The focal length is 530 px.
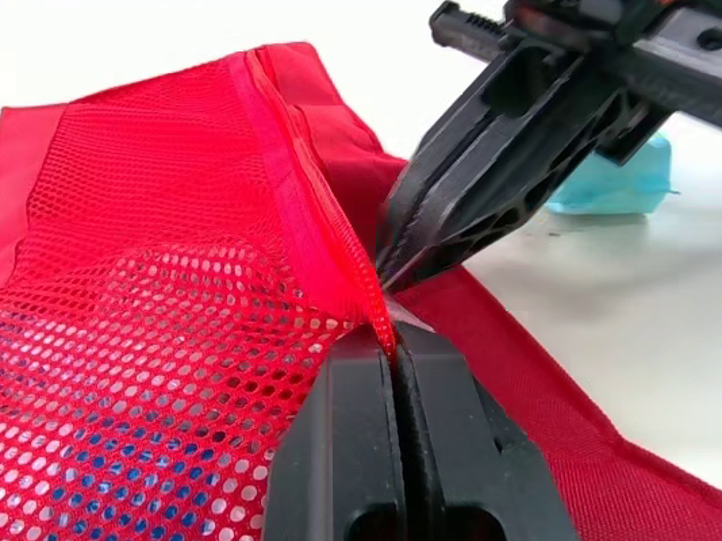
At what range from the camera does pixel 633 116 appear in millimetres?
143

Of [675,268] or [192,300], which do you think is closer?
[192,300]

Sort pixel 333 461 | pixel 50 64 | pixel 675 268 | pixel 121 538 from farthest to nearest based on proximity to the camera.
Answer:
pixel 50 64
pixel 675 268
pixel 121 538
pixel 333 461

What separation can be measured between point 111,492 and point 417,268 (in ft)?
0.285

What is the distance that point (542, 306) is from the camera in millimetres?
169

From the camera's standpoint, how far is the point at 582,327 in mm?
161

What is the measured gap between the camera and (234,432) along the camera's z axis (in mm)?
109

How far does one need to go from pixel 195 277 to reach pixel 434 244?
0.065 meters

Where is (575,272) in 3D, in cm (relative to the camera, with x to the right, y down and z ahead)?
(7.1, 0.1, 18.0)

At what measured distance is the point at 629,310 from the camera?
0.166 m

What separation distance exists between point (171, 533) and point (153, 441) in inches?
0.81

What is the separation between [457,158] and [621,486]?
0.286 ft

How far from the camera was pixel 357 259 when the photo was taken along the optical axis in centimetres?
10.4

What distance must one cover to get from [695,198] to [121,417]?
209 millimetres

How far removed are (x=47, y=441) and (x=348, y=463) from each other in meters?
0.092

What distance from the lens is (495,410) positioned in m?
0.069

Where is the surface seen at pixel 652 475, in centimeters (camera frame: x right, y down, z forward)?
(7.0, 4.9, 12.9)

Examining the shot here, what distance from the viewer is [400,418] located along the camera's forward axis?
0.235ft

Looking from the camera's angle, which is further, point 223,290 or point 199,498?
point 223,290

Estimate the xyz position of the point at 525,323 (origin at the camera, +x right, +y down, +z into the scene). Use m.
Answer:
(0.050, 0.016, 0.163)

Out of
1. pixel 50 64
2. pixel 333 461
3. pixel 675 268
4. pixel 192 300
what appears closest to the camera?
pixel 333 461

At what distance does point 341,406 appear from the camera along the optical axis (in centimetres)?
6.6

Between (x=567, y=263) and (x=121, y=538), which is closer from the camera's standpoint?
(x=121, y=538)
